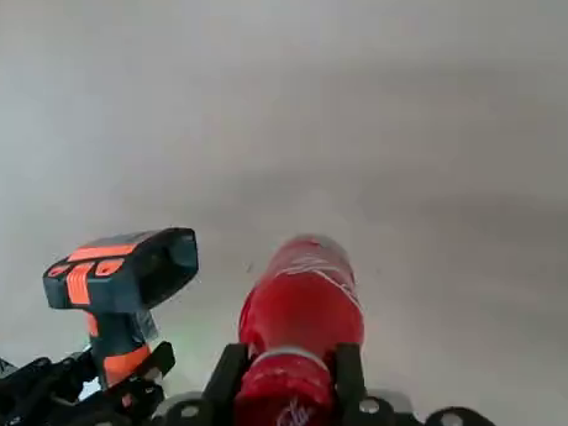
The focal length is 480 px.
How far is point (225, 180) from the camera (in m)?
0.663
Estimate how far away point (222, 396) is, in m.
0.117
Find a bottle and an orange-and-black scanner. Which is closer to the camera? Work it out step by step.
Bottle: at (301, 310), depth ≈ 15.6 cm
Orange-and-black scanner: at (117, 277), depth ≈ 33.5 cm
Compare the depths: 15.6 < 33.5
Closer: bottle
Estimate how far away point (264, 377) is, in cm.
11.9
